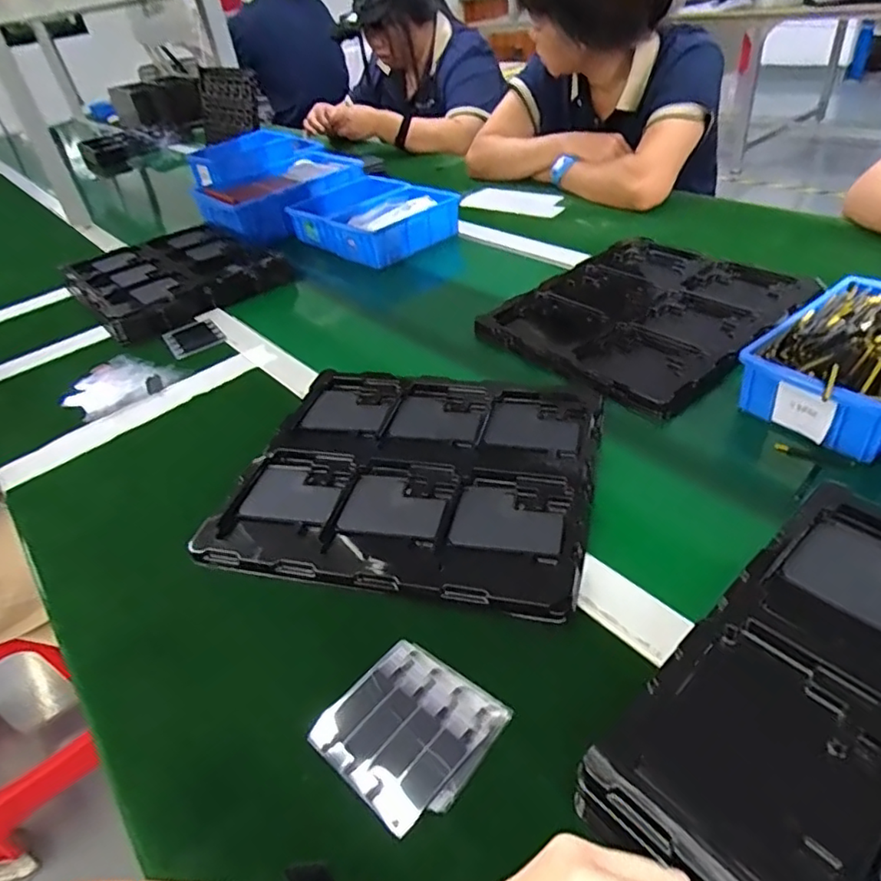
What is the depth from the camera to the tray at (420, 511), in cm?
55.9
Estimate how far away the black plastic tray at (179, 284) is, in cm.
94.5
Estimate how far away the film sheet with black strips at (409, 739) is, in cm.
37.6
